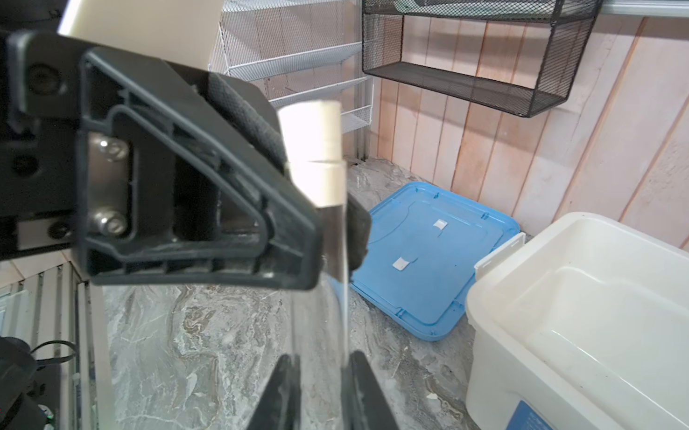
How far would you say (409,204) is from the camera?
69.9cm

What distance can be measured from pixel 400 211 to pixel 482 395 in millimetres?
382

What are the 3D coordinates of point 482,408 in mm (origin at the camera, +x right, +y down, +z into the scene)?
(142, 188, 355)

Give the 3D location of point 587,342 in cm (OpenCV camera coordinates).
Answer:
(30.9, 15.1, 44.1)

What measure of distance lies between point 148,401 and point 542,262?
1.647ft

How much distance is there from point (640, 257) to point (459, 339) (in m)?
0.22

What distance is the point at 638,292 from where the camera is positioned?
38.1 cm

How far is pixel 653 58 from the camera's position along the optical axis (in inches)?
16.75

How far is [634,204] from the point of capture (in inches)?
19.60

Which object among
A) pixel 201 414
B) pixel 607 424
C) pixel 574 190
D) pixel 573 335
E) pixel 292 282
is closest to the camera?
pixel 292 282

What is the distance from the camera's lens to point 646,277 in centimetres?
37.3

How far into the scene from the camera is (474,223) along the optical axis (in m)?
0.65

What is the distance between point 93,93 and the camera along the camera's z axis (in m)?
0.08

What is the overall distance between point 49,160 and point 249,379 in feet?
1.32

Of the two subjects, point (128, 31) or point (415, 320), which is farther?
point (415, 320)

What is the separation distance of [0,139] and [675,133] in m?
0.64

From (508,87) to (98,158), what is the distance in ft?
1.81

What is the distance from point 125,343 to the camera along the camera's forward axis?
455 mm

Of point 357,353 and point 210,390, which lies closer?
point 357,353

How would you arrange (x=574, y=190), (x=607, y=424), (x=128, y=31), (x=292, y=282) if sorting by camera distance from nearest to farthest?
(x=292, y=282) → (x=128, y=31) → (x=607, y=424) → (x=574, y=190)

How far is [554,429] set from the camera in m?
0.28

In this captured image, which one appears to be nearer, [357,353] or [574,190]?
[357,353]

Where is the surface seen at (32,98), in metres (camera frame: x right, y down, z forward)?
(-0.080, -0.028, 0.072)
